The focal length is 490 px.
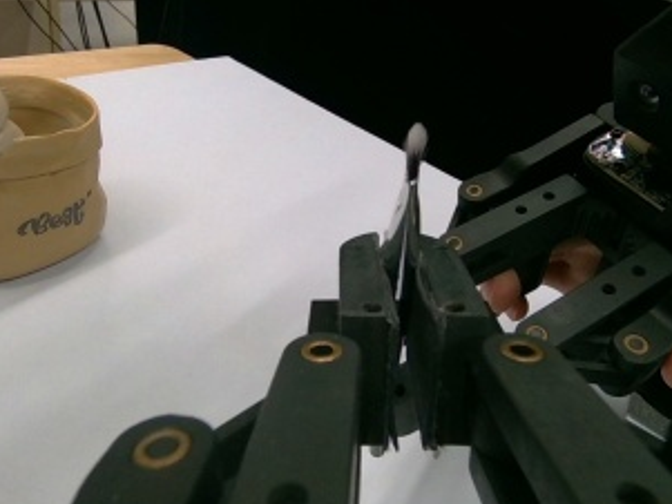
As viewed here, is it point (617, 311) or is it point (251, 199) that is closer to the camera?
point (617, 311)

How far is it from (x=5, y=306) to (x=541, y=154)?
0.804 ft

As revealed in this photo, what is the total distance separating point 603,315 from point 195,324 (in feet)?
0.639

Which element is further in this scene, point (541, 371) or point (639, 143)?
point (639, 143)

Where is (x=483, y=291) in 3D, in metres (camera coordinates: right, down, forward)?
(0.051, 0.014, 0.168)

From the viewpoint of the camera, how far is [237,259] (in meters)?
0.301

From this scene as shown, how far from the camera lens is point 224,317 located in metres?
0.263

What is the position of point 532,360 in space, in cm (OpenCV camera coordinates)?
(2.7, 1.5, 6.7)

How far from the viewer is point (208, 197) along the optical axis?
13.56 inches

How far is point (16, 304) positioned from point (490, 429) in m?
0.242

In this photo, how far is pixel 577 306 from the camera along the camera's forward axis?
0.126m

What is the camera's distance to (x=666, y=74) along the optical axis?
12.5cm

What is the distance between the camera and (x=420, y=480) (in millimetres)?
217

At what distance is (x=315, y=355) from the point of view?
0.229 ft

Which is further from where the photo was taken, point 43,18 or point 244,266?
point 43,18

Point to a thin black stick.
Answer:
(411,197)

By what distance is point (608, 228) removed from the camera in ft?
0.499

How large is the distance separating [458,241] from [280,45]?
1.096m
